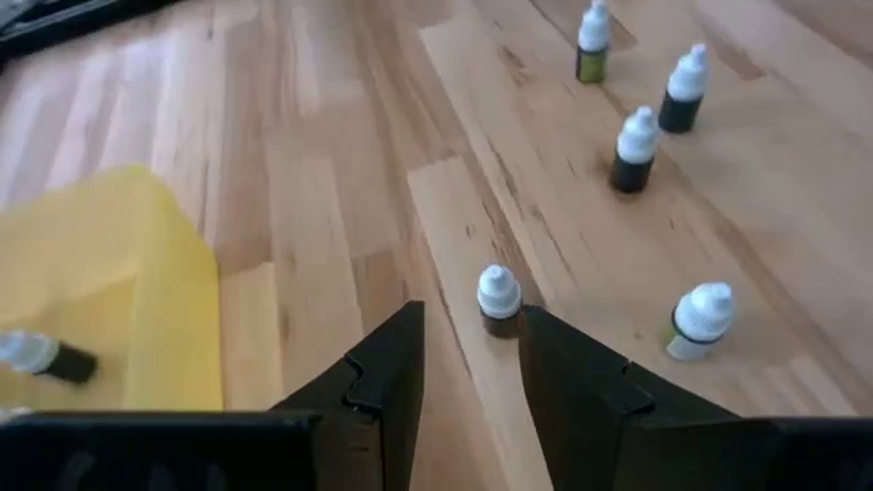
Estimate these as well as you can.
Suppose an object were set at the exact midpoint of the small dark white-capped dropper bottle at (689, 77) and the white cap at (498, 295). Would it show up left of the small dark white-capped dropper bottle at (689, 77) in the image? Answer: yes
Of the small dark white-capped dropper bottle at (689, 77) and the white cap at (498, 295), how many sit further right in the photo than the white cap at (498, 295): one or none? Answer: one
